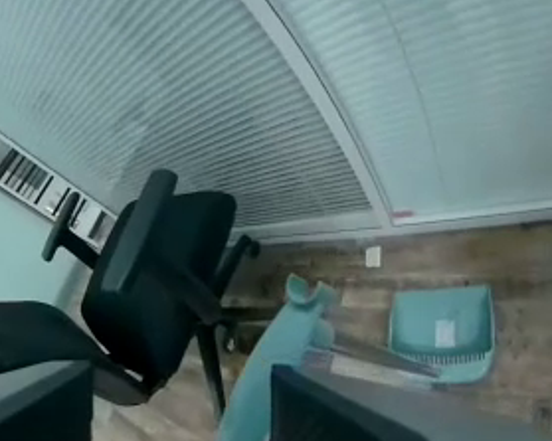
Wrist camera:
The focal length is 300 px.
[request] Give the 3D distance separating the pan at 444,327 and the black office chair at 163,262. In inches, please. Leave out the unit.
[reply] 26.3
[request] what's the real distance the point at 432,194 to the point at 440,242
In inches, please. Leave out the unit.
[reply] 6.7
[request] What's the depth to the black office chair at 163,262, in inches? Leave out the unit.
[reply] 19.3
[request] please estimate depth for the point at 198,18
In inches, please. Leave out the unit.
[reply] 18.4
